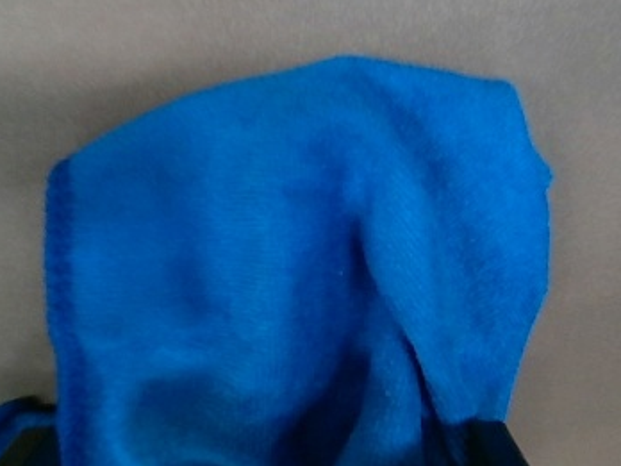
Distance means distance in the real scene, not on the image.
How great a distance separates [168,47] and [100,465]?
0.09 metres

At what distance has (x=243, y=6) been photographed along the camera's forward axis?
0.15 meters

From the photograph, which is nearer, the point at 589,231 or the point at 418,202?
the point at 418,202

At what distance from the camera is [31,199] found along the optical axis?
16.1 centimetres

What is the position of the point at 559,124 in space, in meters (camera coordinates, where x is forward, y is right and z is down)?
(0.158, 0.058, -0.025)

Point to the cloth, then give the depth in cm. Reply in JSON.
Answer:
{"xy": [307, 270], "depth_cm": 14.1}

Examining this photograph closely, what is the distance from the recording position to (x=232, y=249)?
0.14 metres

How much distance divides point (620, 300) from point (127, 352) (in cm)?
11.7

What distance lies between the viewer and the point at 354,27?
0.495 ft

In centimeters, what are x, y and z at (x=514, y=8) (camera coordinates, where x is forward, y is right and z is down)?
(15.0, 4.5, -5.0)

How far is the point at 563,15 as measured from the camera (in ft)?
0.49

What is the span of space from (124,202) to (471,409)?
84 mm

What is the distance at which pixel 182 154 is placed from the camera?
0.14m

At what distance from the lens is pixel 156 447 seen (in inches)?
5.77

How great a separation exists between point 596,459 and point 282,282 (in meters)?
0.10

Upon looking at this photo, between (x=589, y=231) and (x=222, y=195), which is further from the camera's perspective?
(x=589, y=231)

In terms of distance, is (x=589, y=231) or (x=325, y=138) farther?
(x=589, y=231)

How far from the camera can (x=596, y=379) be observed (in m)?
0.18
